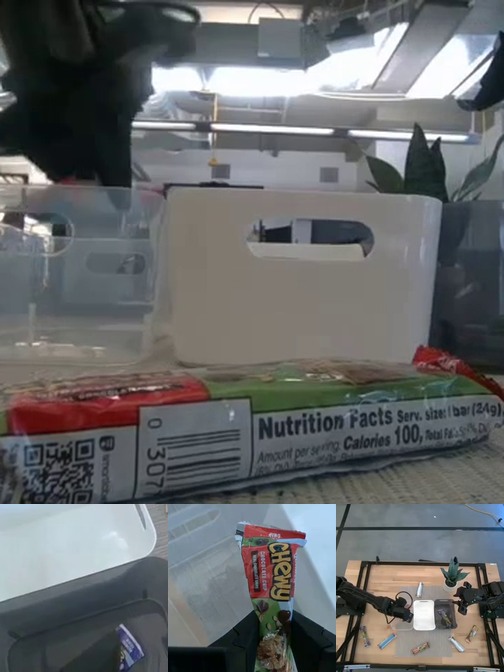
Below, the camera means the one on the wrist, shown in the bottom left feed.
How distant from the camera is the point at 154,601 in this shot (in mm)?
307

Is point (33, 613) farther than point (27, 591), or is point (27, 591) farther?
point (27, 591)

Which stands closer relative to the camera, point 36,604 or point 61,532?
point 36,604

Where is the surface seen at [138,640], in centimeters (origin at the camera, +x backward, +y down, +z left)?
(-30.3, 5.5, -5.7)

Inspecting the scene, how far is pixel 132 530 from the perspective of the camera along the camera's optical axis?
1.148 ft

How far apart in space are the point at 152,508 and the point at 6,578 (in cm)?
19.1

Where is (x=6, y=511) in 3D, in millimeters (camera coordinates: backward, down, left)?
(-353, -84, 83)

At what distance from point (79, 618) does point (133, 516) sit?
5.48 inches

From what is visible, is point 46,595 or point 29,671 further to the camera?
point 29,671

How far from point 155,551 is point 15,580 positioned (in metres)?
0.161

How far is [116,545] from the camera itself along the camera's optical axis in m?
0.348

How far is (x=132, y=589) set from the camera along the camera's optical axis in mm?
285

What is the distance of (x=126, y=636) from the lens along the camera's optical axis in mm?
300

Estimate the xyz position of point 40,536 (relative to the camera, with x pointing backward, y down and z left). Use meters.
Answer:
(-0.369, -0.060, 0.049)

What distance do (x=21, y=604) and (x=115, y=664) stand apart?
18.2 centimetres

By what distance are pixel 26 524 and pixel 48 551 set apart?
45 millimetres

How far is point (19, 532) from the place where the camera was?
1.229 feet

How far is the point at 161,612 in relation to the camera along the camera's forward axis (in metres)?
0.310

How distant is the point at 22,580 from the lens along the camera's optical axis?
1.152ft

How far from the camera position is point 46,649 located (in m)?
0.317

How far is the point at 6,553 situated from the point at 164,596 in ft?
0.628
